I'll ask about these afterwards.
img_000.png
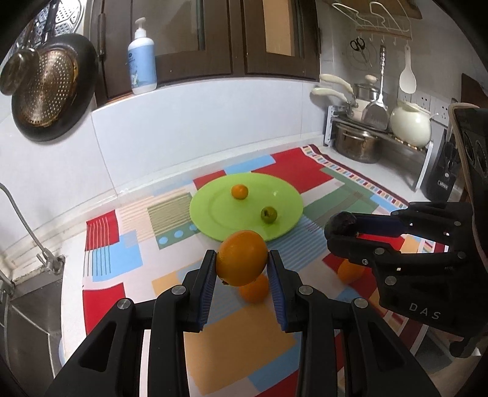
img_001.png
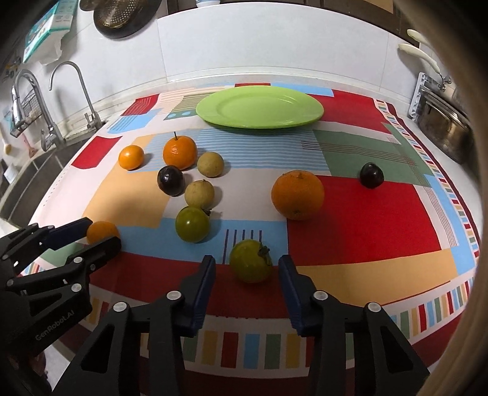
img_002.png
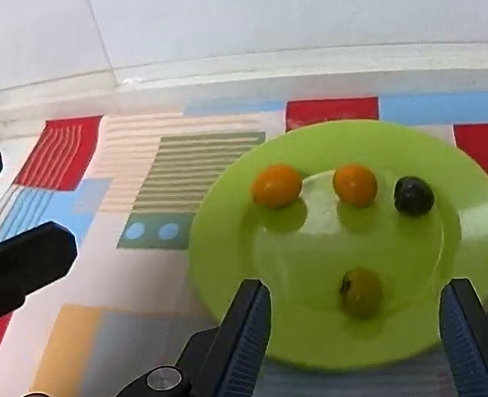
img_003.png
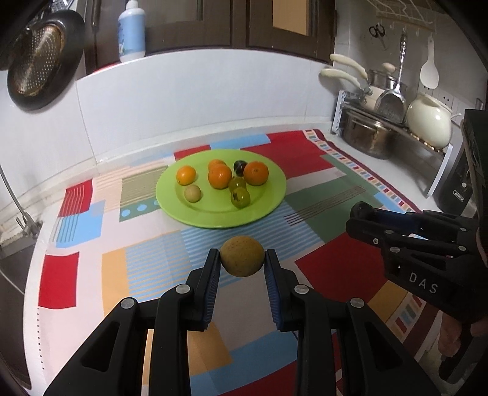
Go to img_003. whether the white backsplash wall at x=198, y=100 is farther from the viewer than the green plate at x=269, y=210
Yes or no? yes
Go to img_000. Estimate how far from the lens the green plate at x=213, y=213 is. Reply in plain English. Approximately 35.3 centimetres.
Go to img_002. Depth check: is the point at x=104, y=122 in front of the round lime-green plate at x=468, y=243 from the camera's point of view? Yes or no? no
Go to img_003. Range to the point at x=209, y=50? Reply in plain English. 28.8 centimetres.
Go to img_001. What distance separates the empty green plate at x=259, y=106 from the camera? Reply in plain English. Approximately 30.1 centimetres.
